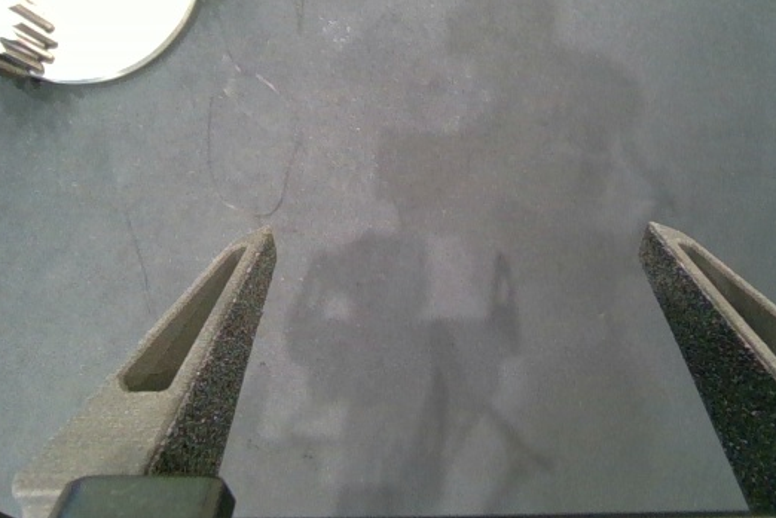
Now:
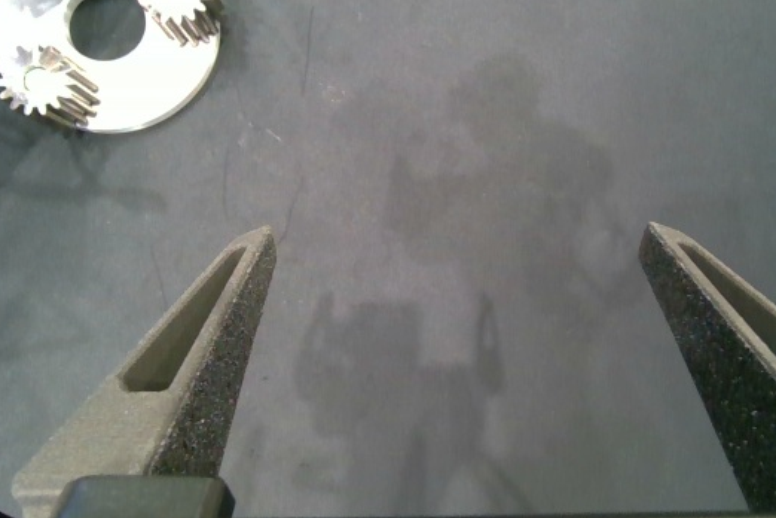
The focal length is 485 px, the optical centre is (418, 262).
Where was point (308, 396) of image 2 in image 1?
[310, 383]
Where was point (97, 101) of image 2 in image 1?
[53, 44]
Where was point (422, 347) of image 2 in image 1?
[438, 330]
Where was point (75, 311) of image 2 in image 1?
[43, 288]
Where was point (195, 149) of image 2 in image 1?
[173, 98]
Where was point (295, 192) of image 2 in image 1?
[292, 151]
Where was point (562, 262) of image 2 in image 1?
[599, 236]
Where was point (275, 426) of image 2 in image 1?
[274, 415]
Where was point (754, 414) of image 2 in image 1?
on the gripper
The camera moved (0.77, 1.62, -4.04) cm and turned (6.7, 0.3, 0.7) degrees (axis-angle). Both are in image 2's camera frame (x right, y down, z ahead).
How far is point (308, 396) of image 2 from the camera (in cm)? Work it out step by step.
In image 1: (310, 383)
Lens distortion: small
Corrected for the turn = (310, 383) rotated by (-6.7, -0.3, -0.7) degrees = (305, 447)
Shift in y = 447 − 396 = 51 px
Pixels from centre = 447 − 262 = 185 px
Depth = (focal length × move down − pixels from centre × move ahead) / shift = (485 × 1.62 − 185 × (-4.04)) / 51 = (785.7 − (-747.4)) / 51 = 1533.1 / 51 = 30.1 cm
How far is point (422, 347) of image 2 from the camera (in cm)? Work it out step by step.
In image 1: (438, 330)
Lens distortion: small
Corrected for the turn = (438, 330) rotated by (-6.7, -0.3, -0.7) degrees = (437, 389)
Shift in y = 389 − 347 = 42 px
Pixels from centre = 389 − 262 = 127 px
Depth = (focal length × move down − pixels from centre × move ahead) / shift = (485 × 1.62 − 127 × (-4.04)) / 42 = (785.7 − (-513.08)) / 42 = 1298.78 / 42 = 30.9 cm
